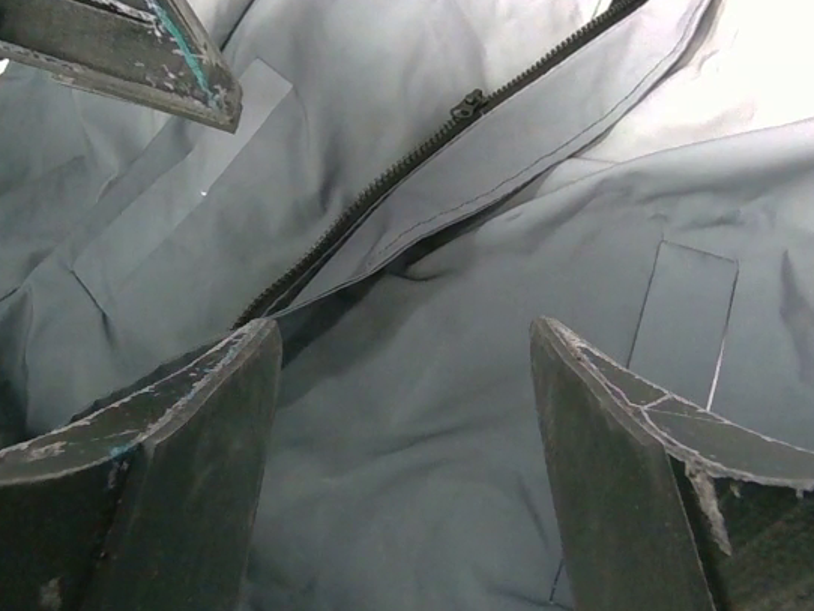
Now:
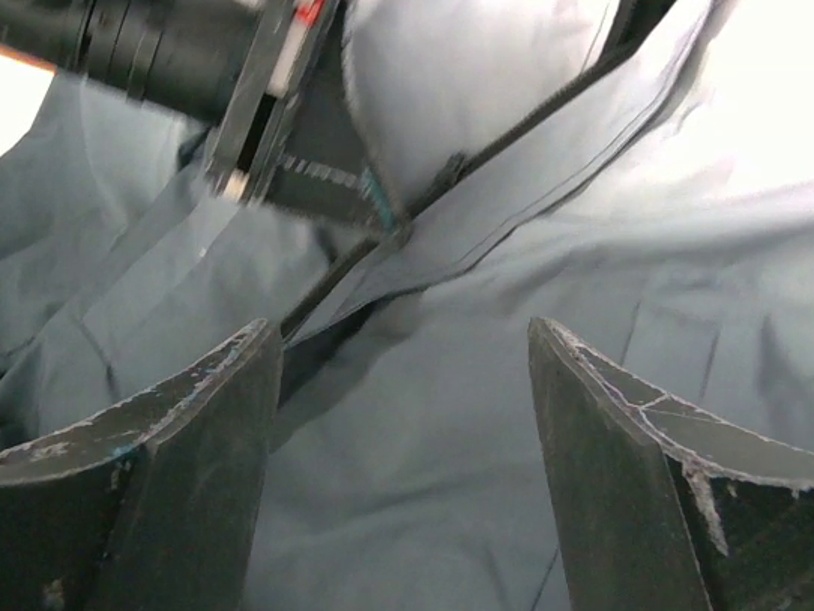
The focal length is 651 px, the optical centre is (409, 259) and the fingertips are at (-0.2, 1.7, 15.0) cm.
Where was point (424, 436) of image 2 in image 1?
[445, 376]
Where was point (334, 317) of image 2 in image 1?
[343, 277]
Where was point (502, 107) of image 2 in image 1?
[516, 50]
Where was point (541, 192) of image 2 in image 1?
[564, 139]
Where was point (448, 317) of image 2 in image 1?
[470, 255]
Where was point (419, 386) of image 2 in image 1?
[439, 324]
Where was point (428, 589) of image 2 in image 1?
[459, 525]
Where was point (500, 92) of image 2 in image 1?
[514, 35]
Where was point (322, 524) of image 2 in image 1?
[340, 467]
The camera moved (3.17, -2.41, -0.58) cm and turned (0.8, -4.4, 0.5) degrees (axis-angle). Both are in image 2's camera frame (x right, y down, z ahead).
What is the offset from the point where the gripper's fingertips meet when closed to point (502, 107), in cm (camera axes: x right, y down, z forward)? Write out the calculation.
Match in image 1: (516, 50)
Lens distortion: small
With the camera's turn undone = (516, 50) rotated by (-0.8, 4.4, -0.5) degrees = (566, 56)
Disparity in x = 566 − 502 = 64 px
Pixels from centre = 566 − 409 = 157 px
Depth = (focal length × move right − pixels from centre × move ahead) / disparity = (651 × 3.17 − 157 × (-0.58)) / 64 = (2063.67 − (-91.06)) / 64 = 2154.73 / 64 = 33.7 cm
Right of the camera = (x − centre x) × depth / focal length = (502 − 409) × 33.7 / 651 = 4.8 cm
Down from the camera = (y − centre y) × depth / focal length = (107 − 259) × 33.7 / 651 = -7.9 cm
From the fingertips = (right, down, depth) − fingertips = (4.8, -7.9, 33.7) − (-0.2, 1.7, 15.0) = (5.0, -9.6, 18.7) cm
Would closing now pinch that exact spot? no
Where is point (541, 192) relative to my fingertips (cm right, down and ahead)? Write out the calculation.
Match in image 1: (564, 139)
Lens distortion: small
With the camera's turn undone = (564, 139) rotated by (-0.8, 4.4, -0.5) degrees = (616, 144)
Disparity in x = 616 − 541 = 75 px
Pixels from centre = 616 − 409 = 207 px
Depth = (focal length × move right − pixels from centre × move ahead) / disparity = (651 × 3.17 − 207 × (-0.58)) / 75 = (2063.67 − (-120.06)) / 75 = 2183.73 / 75 = 29.1 cm
Right of the camera = (x − centre x) × depth / focal length = (541 − 409) × 29.1 / 651 = 5.9 cm
Down from the camera = (y − centre y) × depth / focal length = (192 − 259) × 29.1 / 651 = -3.0 cm
From the fingertips = (right, down, depth) − fingertips = (5.9, -3.0, 29.1) − (-0.2, 1.7, 15.0) = (6.1, -4.7, 14.1) cm
Would closing now pinch that exact spot? no
